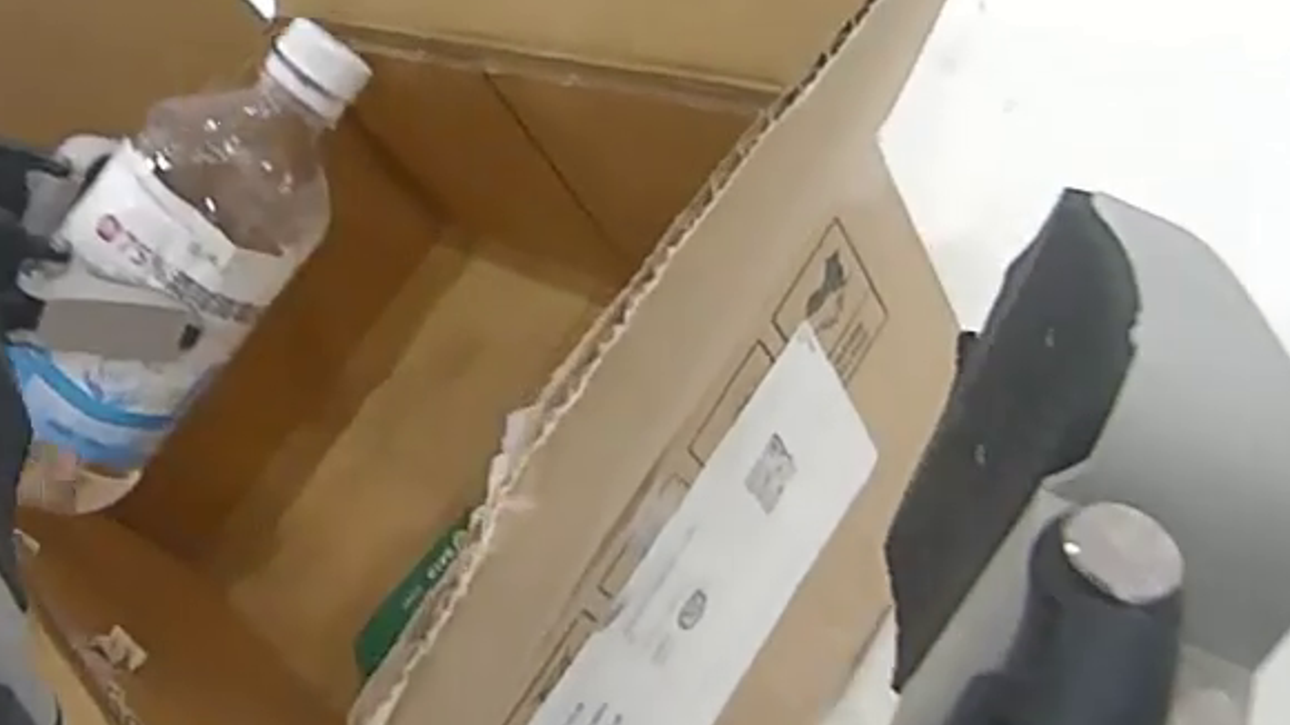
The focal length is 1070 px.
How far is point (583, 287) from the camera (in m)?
0.471
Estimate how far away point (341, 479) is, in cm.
48.7
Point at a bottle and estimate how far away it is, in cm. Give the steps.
Pixel: (216, 196)
Edge pixels: (83, 196), (252, 326)
Apparent span = √((252 − 83)² + (326 − 196)²) = 213 px
Physical span ≈ 6.6 cm
Depth = focal length × physical span ÷ apparent span = 1070 × 6.6 ÷ 213 = 33.2 cm
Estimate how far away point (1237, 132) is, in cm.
37.9
